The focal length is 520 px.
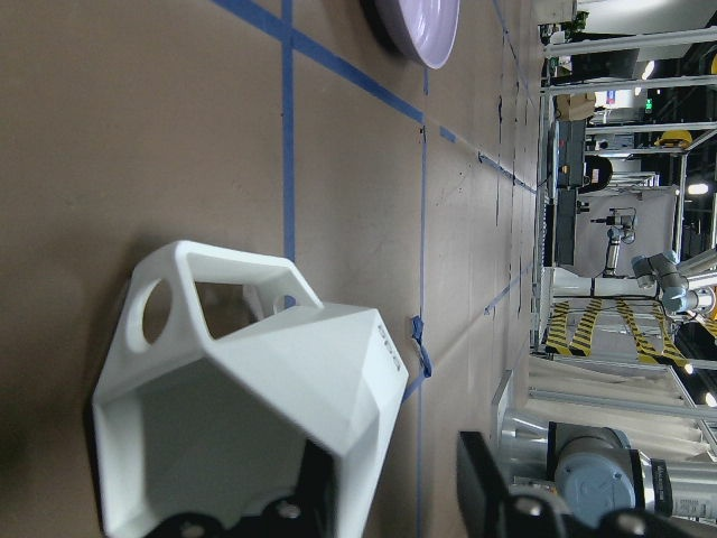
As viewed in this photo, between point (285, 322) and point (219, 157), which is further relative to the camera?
point (219, 157)

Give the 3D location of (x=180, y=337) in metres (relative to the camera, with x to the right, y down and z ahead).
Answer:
(-0.048, 0.018, 0.137)

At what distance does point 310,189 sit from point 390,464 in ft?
0.82

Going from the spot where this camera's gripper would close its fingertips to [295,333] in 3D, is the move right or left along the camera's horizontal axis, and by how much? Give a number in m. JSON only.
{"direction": "left", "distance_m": 0.033}

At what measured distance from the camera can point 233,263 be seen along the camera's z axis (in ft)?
0.60

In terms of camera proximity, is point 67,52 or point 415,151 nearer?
point 67,52

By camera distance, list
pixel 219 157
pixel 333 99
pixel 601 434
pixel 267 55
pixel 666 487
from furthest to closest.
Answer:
pixel 601 434, pixel 666 487, pixel 333 99, pixel 267 55, pixel 219 157

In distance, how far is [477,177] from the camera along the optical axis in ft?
2.37

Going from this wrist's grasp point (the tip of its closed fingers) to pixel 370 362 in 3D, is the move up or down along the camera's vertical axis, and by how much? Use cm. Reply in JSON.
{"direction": "up", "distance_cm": 2.5}

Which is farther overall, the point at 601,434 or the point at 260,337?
the point at 601,434

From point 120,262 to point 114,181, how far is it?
2.5cm

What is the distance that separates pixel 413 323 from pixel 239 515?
29.8 cm

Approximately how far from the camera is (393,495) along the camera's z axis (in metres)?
0.43

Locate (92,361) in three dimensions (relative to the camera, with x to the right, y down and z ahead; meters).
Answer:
(-0.079, 0.027, 0.150)

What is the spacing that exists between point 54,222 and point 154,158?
4.2cm

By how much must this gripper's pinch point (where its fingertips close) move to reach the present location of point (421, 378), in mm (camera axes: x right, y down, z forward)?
(44, 46, 332)

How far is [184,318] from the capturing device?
0.458 ft

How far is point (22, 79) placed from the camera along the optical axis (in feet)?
0.42

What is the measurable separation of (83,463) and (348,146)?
22.0cm

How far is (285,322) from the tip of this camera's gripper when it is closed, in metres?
0.06

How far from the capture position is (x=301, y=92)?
25.6 centimetres

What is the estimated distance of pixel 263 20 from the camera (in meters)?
0.22

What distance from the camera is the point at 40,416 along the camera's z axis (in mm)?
136

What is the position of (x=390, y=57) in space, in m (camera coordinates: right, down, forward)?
(0.019, -0.151, 0.371)

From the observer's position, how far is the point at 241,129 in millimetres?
212

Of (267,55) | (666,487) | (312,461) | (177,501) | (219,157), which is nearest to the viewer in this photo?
(312,461)

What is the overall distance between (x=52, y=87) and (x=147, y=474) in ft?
0.39
